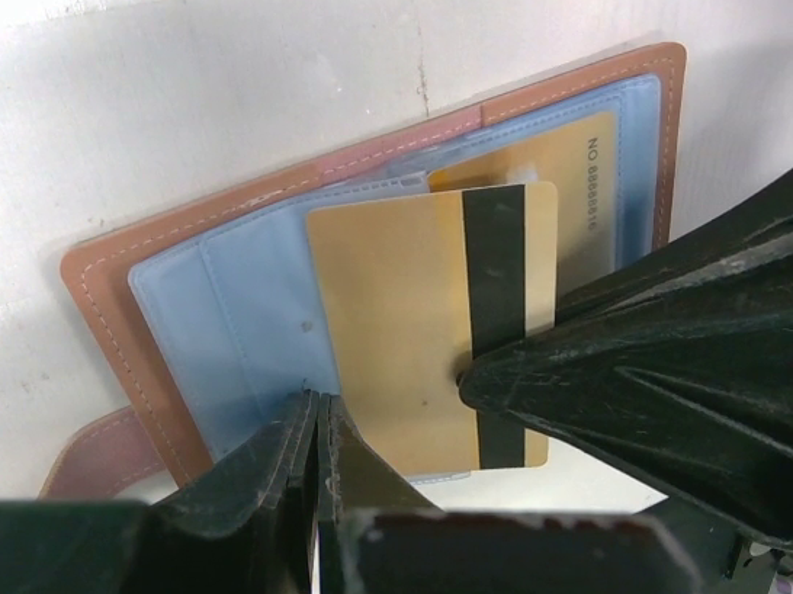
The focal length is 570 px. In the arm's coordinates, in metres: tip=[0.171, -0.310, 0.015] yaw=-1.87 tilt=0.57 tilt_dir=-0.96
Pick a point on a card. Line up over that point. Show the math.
Card: at (439, 278)
Going straight down, the gripper lands at: (312, 392)
Gap right in the image ≈ 0.026 m
Gap up in the image ≈ 0.035 m
Image right, in the arm's axes = (cos(yaw), sin(yaw)) = (cos(-1.87), sin(-1.87)) = (-0.295, -0.956)
Image up, in the arm's axes = (-sin(yaw), cos(yaw)) = (0.956, -0.295)
Move = gap right × image right + gap up × image up = 0.026 × (-0.295, -0.956) + 0.035 × (0.956, -0.295) = (0.026, -0.035) m
Goal = tip + move = (0.171, -0.310) + (0.026, -0.035) = (0.197, -0.345) m
Distance to move = √(0.026² + (-0.035)²) = 0.044 m
Lined up already (within 0.02 m)? 0.044 ≥ 0.02, so no
